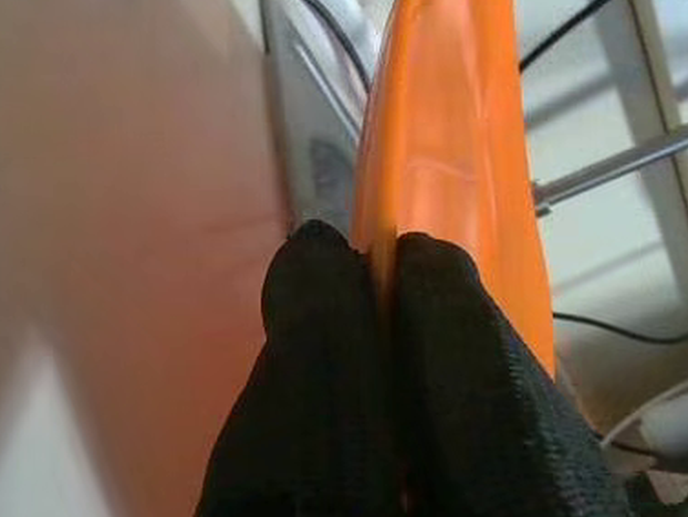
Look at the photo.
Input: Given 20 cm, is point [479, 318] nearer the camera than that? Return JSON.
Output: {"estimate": true}
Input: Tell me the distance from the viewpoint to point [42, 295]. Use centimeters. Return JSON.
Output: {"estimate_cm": 10.7}
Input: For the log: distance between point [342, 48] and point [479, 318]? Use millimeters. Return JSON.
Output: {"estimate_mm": 434}
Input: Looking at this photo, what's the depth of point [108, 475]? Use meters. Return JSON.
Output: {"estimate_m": 0.103}
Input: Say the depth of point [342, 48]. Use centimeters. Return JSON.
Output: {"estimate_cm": 48.6}
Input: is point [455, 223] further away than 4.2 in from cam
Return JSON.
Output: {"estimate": true}
